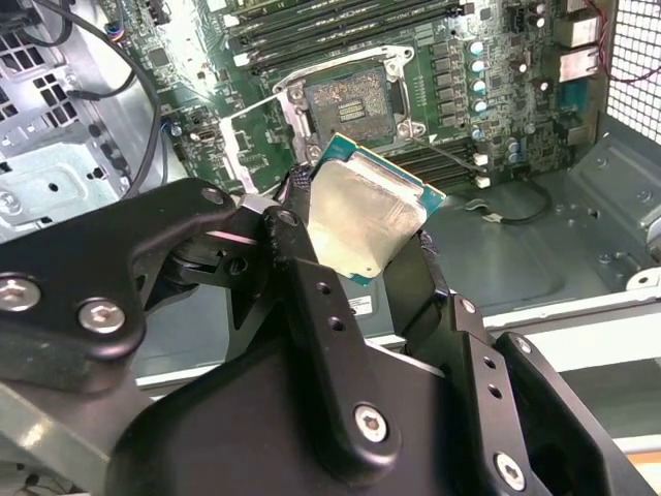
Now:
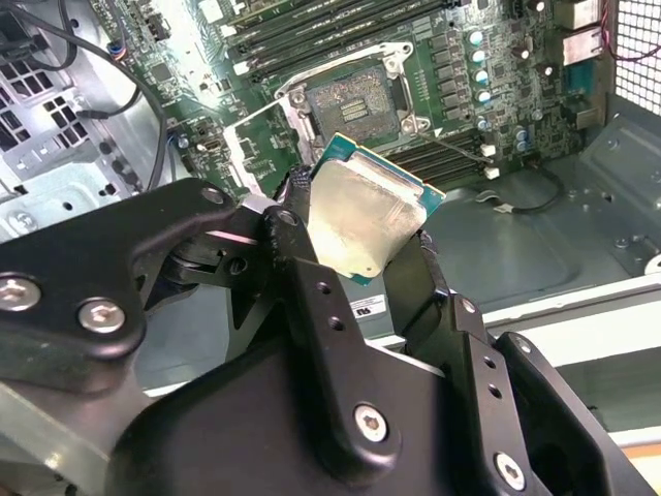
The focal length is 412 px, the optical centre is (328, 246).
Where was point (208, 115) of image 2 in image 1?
[203, 104]
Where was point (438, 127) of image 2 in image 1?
[433, 133]
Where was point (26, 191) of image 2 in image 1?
[10, 169]
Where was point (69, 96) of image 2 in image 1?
[61, 74]
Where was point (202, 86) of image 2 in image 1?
[200, 74]
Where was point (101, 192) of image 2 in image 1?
[89, 175]
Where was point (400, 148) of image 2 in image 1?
[394, 151]
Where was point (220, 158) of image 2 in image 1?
[213, 149]
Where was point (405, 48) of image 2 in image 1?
[406, 52]
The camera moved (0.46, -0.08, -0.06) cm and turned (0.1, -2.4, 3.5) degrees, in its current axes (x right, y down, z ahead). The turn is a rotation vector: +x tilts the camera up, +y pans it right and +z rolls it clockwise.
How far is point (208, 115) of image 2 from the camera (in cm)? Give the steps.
Same point in image 1: (203, 104)
Lens distortion: small
Without the rotation = (203, 104) rotated by (-0.1, 2.4, -3.5) degrees = (213, 114)
Disparity in x = 213 − 208 = 5 px, too small to triangulate
Depth ≈ 31.0 cm
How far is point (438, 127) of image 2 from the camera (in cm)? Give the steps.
Same point in image 1: (433, 133)
Lens distortion: small
Without the rotation = (433, 133) rotated by (-0.1, 2.4, -3.5) degrees = (444, 126)
Disparity in x = 444 − 438 = 6 px, too small to triangulate
Depth ≈ 31.2 cm
